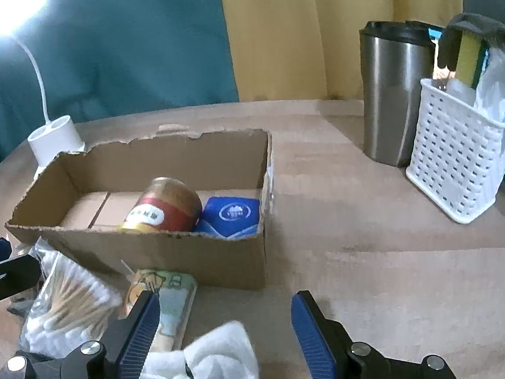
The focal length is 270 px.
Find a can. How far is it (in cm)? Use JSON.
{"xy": [163, 207], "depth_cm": 20.2}
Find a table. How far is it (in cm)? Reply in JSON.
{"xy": [383, 297], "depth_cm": 17.5}
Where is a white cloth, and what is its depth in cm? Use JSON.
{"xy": [203, 376], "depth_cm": 13.4}
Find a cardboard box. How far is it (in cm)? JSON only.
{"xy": [159, 253], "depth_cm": 18.2}
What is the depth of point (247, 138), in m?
0.237
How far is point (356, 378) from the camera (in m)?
0.065
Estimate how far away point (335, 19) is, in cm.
31.6
